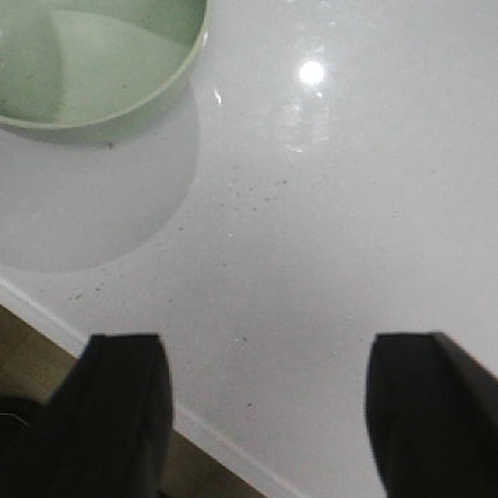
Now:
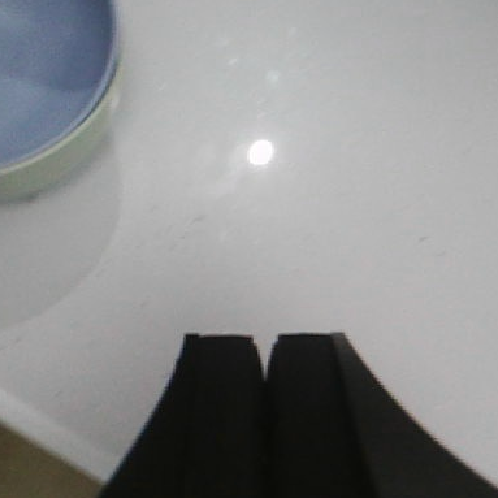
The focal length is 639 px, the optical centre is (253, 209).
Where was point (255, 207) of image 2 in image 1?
[337, 172]
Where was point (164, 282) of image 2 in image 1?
[241, 243]
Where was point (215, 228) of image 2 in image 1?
[295, 191]
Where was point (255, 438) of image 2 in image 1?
on the gripper
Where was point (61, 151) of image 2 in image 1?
[149, 105]
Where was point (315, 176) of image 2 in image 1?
[402, 143]
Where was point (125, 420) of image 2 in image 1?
[197, 377]
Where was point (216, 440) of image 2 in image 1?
on the gripper
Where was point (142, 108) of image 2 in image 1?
[226, 55]
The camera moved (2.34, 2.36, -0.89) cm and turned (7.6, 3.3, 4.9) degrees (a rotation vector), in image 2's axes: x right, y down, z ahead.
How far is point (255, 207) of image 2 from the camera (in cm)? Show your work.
Match in image 1: (337, 172)
Lens distortion: small
Without the rotation = (337, 172) rotated by (-7.6, -3.3, -4.9) degrees = (300, 251)
Parallax in x = 300 − 255 = 45 px
Pixels from centre = 300 − 253 = 47 px
Depth = (focal length × move right − pixels from centre × move ahead) / parallax = (639 × 2.34 − 47 × (-0.89)) / 45 = (1495.26 − (-41.83)) / 45 = 1537.09 / 45 = 34.2 cm
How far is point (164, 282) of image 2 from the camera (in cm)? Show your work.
Match in image 1: (241, 243)
Lens distortion: small
Without the rotation = (241, 243) rotated by (-7.6, -3.3, -4.9) degrees = (210, 332)
Parallax in y = 332 − 282 = 50 px
Pixels from centre = 332 − 209 = 123 px
Depth = (focal length × move down − pixels from centre × move ahead) / parallax = (639 × 2.36 − 123 × (-0.89)) / 50 = (1508.04 − (-109.47)) / 50 = 1617.51 / 50 = 32.4 cm
